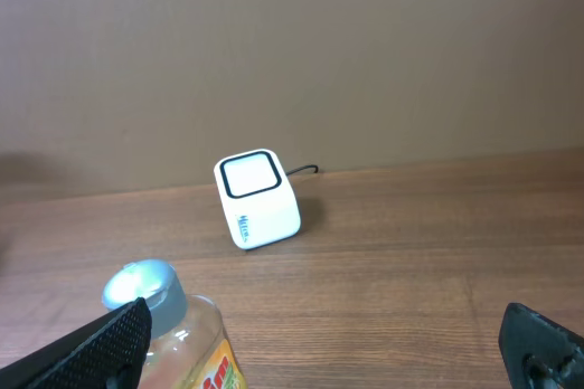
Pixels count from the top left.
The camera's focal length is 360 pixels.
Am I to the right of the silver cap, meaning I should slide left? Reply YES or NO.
YES
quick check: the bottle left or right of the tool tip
left
